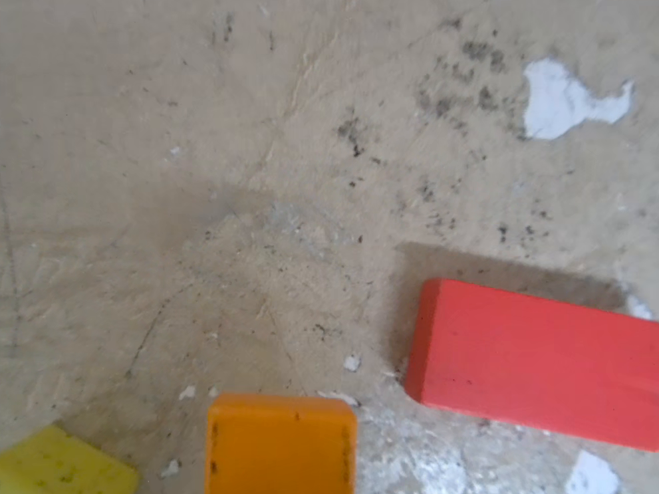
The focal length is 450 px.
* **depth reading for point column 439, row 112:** 13.3 cm.
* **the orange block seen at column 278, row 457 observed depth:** 8.1 cm.
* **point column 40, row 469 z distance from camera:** 9.2 cm.
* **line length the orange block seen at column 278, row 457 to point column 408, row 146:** 8.6 cm.
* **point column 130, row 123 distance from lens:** 12.3 cm.
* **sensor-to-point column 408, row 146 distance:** 13.1 cm.
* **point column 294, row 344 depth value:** 12.2 cm.
